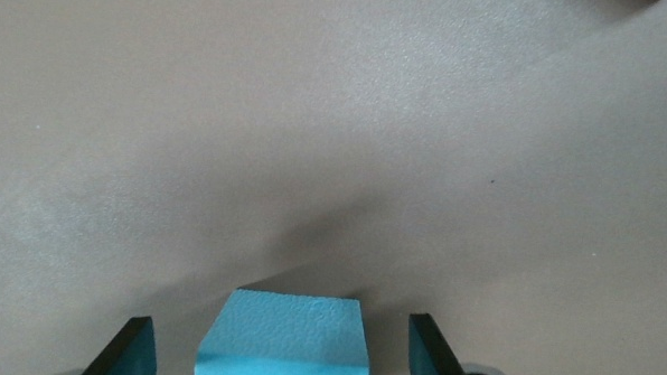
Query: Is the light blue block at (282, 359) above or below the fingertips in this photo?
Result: below
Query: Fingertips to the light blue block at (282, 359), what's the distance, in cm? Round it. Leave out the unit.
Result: 3
